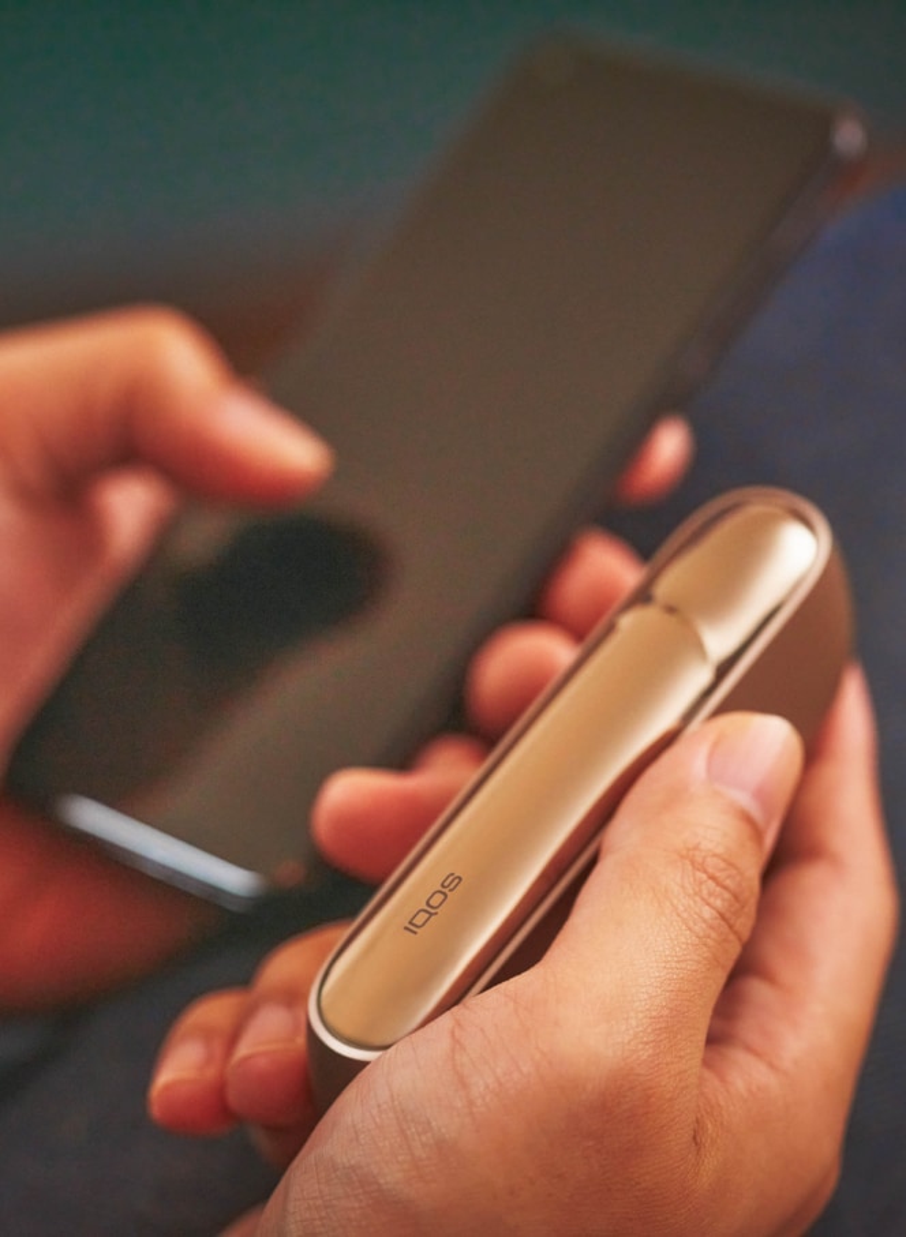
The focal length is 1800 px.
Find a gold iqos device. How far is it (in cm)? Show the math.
Location: (587, 757)
Edges: (314, 1090), (822, 517)
Apparent size = sqrt((822 - 314)**2 + (1090 - 517)**2) = 766 px
Actual size ~ 9.7 cm
Depth = focal length * actual size / apparent size = 1800 * 9.7 / 766 = 22.8 cm
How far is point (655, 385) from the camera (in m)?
0.33
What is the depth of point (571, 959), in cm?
20.8
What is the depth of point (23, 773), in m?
0.31
